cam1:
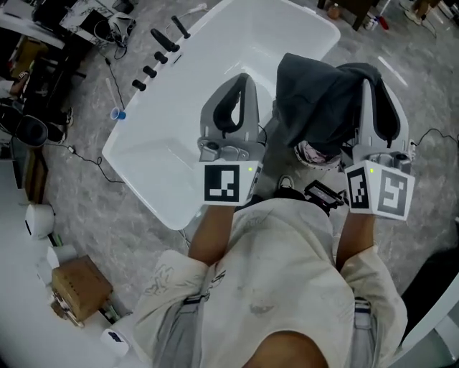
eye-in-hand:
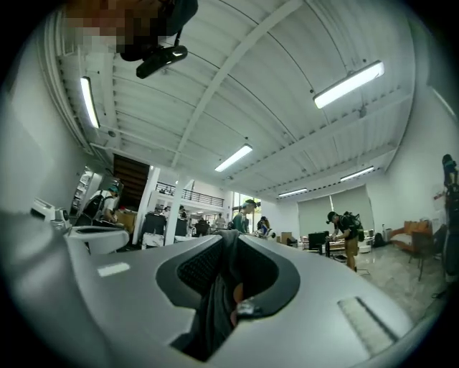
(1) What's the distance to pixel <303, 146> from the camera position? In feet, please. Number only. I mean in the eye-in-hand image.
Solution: 6.0
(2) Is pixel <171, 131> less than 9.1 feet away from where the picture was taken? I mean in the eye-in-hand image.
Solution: Yes
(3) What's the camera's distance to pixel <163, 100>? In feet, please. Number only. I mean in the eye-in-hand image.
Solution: 4.3
